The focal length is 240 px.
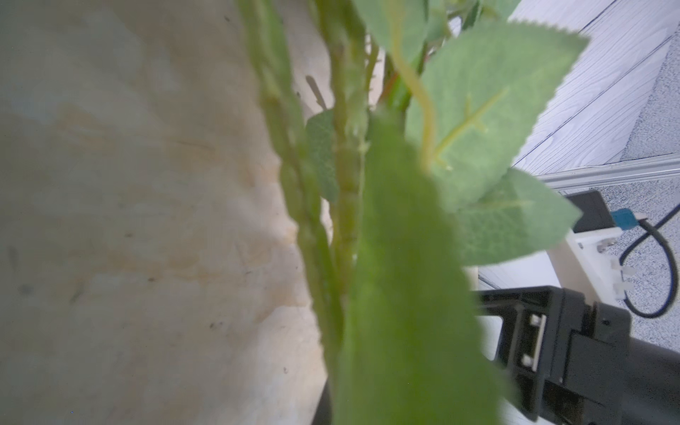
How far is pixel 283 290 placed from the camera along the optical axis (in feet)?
0.352

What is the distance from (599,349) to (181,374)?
170mm

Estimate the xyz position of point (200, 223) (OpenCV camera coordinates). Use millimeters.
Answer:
(-49, 1, 81)

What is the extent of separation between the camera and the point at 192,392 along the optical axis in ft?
0.252

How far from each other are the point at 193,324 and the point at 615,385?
17.1 centimetres

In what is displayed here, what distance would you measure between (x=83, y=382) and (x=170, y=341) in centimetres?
1.8

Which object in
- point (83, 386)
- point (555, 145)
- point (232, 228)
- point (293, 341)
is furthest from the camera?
point (555, 145)

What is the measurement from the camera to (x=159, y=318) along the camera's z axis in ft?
0.232

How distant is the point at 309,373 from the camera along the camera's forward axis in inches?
4.63

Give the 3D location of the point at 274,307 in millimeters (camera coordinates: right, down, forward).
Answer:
(-30, 36, 103)

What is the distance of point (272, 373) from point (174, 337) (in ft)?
0.145

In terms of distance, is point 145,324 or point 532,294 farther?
point 532,294

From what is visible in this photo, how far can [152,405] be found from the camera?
6.9cm

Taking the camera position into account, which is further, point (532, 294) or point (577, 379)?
point (532, 294)

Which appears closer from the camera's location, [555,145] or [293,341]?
[293,341]

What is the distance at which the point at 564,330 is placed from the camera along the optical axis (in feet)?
0.377

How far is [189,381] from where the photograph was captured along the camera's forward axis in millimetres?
76

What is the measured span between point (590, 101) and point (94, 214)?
0.579 m

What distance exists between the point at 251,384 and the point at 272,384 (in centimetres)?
1.1

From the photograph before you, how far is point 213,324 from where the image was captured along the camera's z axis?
83 mm

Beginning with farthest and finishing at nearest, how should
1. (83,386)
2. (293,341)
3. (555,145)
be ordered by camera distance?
(555,145) → (293,341) → (83,386)

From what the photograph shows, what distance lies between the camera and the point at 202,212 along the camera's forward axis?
8.1 centimetres

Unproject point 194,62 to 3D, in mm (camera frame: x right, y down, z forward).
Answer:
(-51, -50, 81)
